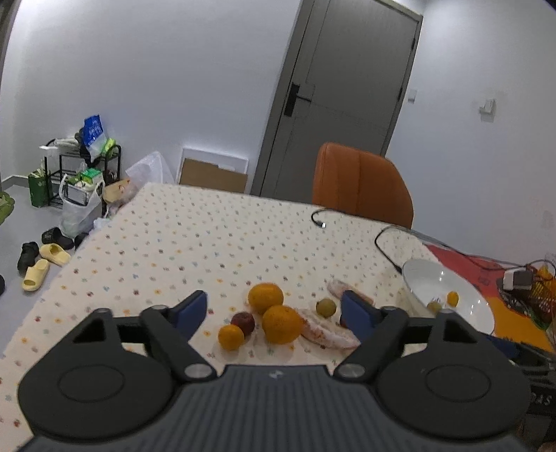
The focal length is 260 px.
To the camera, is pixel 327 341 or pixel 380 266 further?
pixel 380 266

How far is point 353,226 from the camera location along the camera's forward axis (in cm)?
58.3

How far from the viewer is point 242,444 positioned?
0.115ft

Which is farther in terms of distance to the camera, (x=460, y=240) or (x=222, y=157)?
(x=222, y=157)

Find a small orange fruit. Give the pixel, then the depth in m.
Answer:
[231, 337], 0.220 m

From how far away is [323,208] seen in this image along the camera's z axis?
2.025 ft

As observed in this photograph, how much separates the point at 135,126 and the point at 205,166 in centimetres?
58.2

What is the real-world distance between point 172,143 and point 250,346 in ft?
5.347

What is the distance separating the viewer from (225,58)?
1365 mm

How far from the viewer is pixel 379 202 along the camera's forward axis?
32.72 inches

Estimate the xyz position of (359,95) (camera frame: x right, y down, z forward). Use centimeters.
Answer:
(54.5, -87.6, 153.7)

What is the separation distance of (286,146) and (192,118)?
63.5 centimetres

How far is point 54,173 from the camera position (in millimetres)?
1421

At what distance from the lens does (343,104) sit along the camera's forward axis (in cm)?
156.2

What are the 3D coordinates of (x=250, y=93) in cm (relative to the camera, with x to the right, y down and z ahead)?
(-16.8, -83.2, 149.0)

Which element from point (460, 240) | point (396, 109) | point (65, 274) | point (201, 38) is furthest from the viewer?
point (396, 109)

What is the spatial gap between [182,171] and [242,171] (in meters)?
0.398

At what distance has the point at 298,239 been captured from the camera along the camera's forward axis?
45.5 cm
